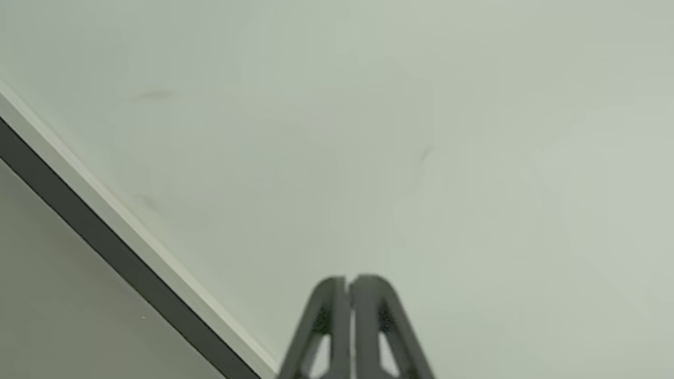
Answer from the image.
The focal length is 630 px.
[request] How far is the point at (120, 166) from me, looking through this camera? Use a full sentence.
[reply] From the viewpoint of this photo, the point at (120, 166) is 67.3cm away.
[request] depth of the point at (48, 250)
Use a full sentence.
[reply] Along the camera's viewing axis, the point at (48, 250) is 66.7cm out.
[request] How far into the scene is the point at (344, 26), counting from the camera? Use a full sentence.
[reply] The camera sees the point at (344, 26) at a depth of 57.3cm.
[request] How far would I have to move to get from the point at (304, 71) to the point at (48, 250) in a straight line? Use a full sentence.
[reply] distance from the point at (304, 71) to the point at (48, 250) is roughly 33.7cm
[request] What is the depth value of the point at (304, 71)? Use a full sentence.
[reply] In camera coordinates, the point at (304, 71) has a depth of 59.6cm.
